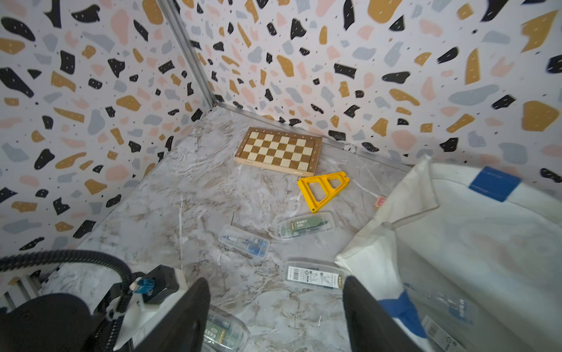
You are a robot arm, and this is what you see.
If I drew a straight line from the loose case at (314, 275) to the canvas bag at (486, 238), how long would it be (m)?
approx 0.285 metres
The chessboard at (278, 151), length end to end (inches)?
It measures roughly 9.5 inches.
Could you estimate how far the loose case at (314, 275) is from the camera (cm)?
Roughly 40.3 centimetres.
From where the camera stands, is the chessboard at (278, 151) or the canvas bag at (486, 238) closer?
The canvas bag is nearer the lens.
